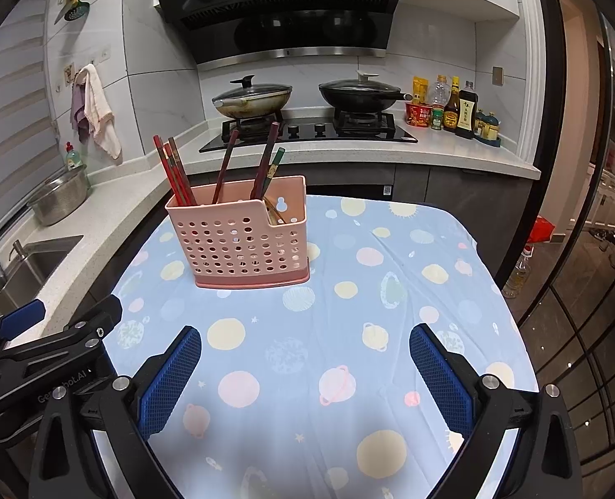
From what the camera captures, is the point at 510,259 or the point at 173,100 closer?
the point at 173,100

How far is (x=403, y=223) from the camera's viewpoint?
49.3cm

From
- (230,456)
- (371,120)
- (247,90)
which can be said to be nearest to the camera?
(230,456)

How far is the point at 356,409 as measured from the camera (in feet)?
0.759

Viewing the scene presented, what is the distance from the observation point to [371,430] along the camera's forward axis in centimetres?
21.1

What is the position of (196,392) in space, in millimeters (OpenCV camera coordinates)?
(-130, 167, 247)

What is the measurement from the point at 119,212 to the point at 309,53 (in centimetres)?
101.2

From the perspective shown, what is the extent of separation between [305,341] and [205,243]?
18.4cm

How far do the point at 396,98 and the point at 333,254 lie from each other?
541mm

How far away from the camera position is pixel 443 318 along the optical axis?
1.030 feet

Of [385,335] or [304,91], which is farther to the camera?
[304,91]

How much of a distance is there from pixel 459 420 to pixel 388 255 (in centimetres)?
38.0

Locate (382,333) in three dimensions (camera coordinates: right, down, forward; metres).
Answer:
(0.095, 0.106, 0.305)

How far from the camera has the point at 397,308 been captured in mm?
335

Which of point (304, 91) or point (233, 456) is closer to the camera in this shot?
point (233, 456)

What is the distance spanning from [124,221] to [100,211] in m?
0.170

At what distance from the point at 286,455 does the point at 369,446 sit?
0.084m

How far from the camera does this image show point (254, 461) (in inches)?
7.38

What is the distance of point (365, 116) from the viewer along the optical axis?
897 mm

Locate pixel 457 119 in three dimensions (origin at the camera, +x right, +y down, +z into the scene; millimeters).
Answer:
(671, -588, 902)

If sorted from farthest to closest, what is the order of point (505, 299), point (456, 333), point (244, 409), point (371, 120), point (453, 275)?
point (505, 299) → point (371, 120) → point (453, 275) → point (456, 333) → point (244, 409)

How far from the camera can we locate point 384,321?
0.320m

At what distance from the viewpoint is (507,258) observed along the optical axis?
0.954 meters
